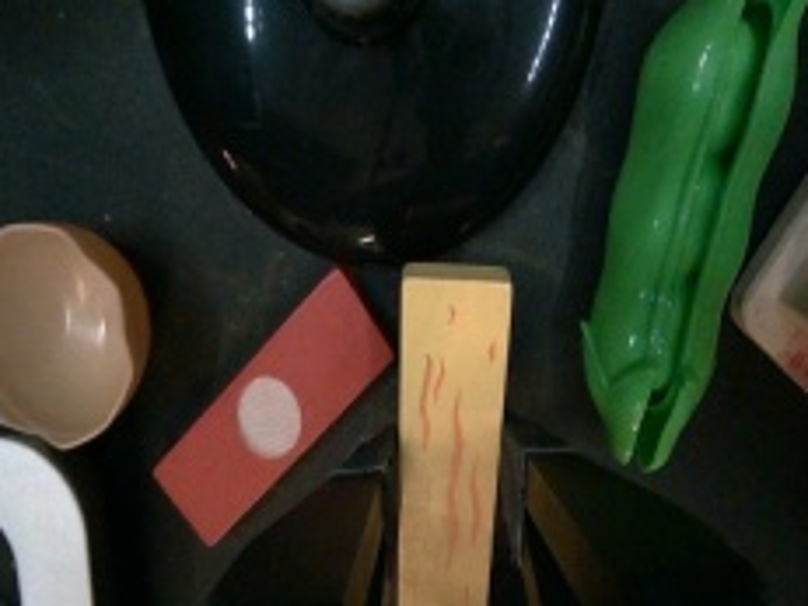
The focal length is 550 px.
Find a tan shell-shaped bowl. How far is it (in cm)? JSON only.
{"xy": [54, 331], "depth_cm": 14.8}
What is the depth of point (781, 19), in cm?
11.2
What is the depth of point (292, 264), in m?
0.153
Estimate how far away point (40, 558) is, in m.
0.143
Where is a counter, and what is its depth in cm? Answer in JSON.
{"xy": [554, 313], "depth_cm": 15.9}
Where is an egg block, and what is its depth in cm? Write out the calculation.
Location: (449, 443)
Opposite edges: (398, 444), (496, 445)
Span in the image = sqrt((496 - 398)^2 + (445 - 444)^2) = 98 px
True span ≈ 2.3 cm
Depth = focal length * true span / span in the image = 550 * 2.3 / 98 = 12.9 cm
